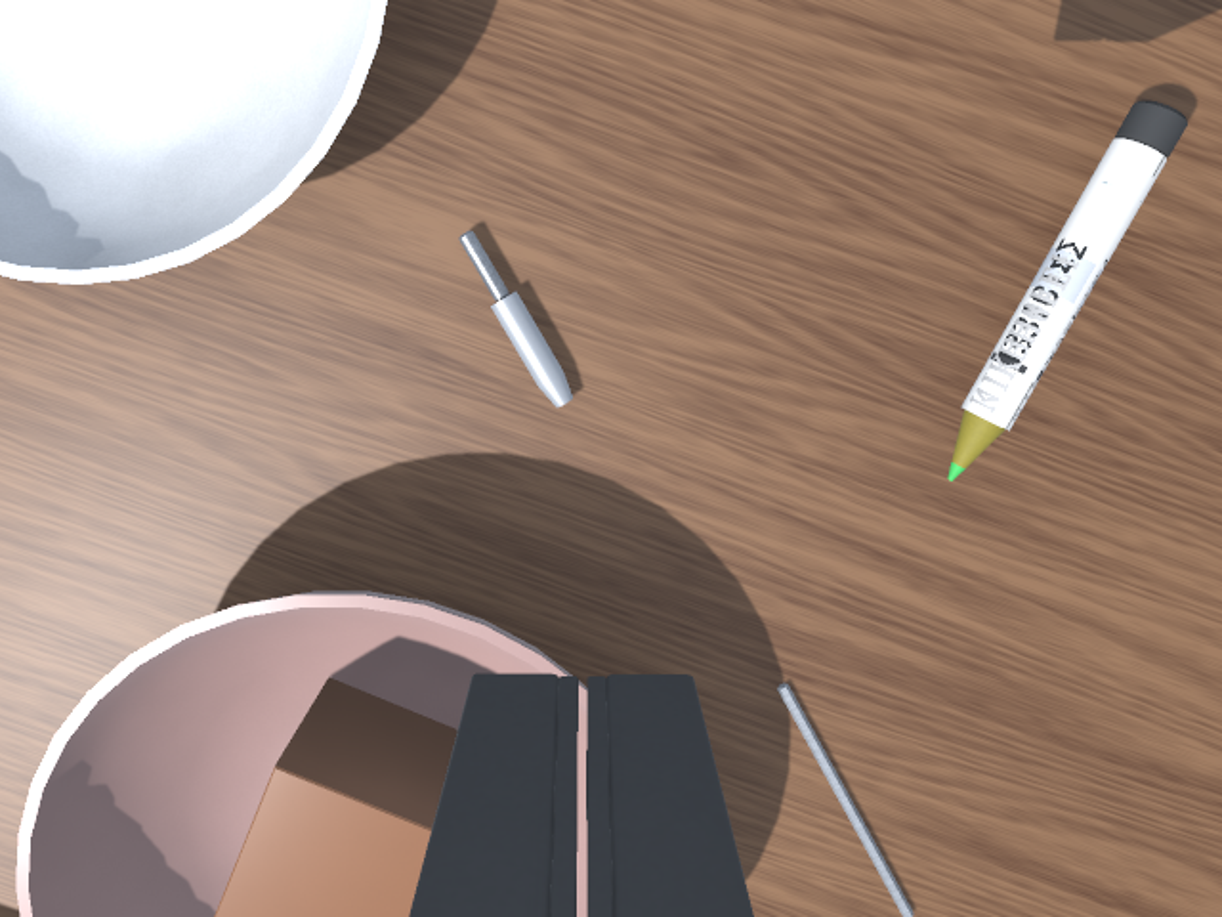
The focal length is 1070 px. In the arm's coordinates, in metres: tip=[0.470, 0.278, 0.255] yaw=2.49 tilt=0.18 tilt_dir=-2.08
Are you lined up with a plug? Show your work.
Plug: at (520, 327)
Going straight down, the gripper lands at: (601, 397)
Gap right in the image ≈ -0.020 m
Gap up in the image ≈ 0.018 m
Image right, in the arm's axes = (cos(yaw), sin(yaw)) = (cos(2.49), sin(2.49)) = (-0.795, 0.606)
Image up, in the arm's axes = (-sin(yaw), cos(yaw)) = (-0.606, -0.795)
Move = gap right * image right + gap up * image up = -0.020 * (-0.795, 0.606) + 0.018 * (-0.606, -0.795) = (0.005, -0.026) m
Target = tip + move = (0.470, 0.278) + (0.005, -0.026) = (0.475, 0.252) m
Distance to move = sqrt(0.005^2 + (-0.026)^2) = 0.026 m
Lined up (within 0.02 m)? 0.026 >= 0.02, so no
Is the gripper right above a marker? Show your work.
Marker: at (1068, 276)
Going straight down, the gripper lands at: (601, 397)
Gap right in the image ≈ 0.108 m
Gap up in the image ≈ 0.030 m
Image right, in the arm's axes = (cos(yaw), sin(yaw)) = (cos(2.49), sin(2.49)) = (-0.795, 0.606)
Image up, in the arm's axes = (-sin(yaw), cos(yaw)) = (-0.606, -0.795)
Move = gap right * image right + gap up * image up = 0.108 * (-0.795, 0.606) + 0.030 * (-0.606, -0.795) = (-0.104, 0.042) m
Target = tip + move = (0.470, 0.278) + (-0.104, 0.042) = (0.366, 0.320) m
Distance to move = sqrt((-0.104)^2 + 0.042^2) = 0.112 m
Lined up (within 0.02 m)? 0.112 >= 0.02, so no
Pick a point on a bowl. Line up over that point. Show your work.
Bowl: at (216, 738)
Going straight down, the gripper lands at: (601, 397)
Gap right in the image ≈ -0.101 m
Gap up in the image ≈ -0.091 m
Image right, in the arm's axes = (cos(yaw), sin(yaw)) = (cos(2.49), sin(2.49)) = (-0.795, 0.606)
Image up, in the arm's axes = (-sin(yaw), cos(yaw)) = (-0.606, -0.795)
Move = gap right * image right + gap up * image up = -0.101 * (-0.795, 0.606) + (-0.091) * (-0.606, -0.795) = (0.135, 0.011) m
Target = tip + move = (0.470, 0.278) + (0.135, 0.011) = (0.605, 0.289) m
Distance to move = sqrt(0.135^2 + 0.011^2) = 0.135 m
Lined up already (within 0.02 m)? 0.135 >= 0.02, so no
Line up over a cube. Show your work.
Cube: at (344, 812)
Going straight down, the gripper lands at: (601, 397)
Gap right in the image ≈ -0.057 m
Gap up in the image ≈ -0.086 m
Image right, in the arm's axes = (cos(yaw), sin(yaw)) = (cos(2.49), sin(2.49)) = (-0.795, 0.606)
Image up, in the arm's axes = (-sin(yaw), cos(yaw)) = (-0.606, -0.795)
Move = gap right * image right + gap up * image up = -0.057 * (-0.795, 0.606) + (-0.086) * (-0.606, -0.795) = (0.097, 0.034) m
Target = tip + move = (0.470, 0.278) + (0.097, 0.034) = (0.567, 0.312) m
Distance to move = sqrt(0.097^2 + 0.034^2) = 0.103 m
Lined up already (within 0.02 m)? 0.103 >= 0.02, so no
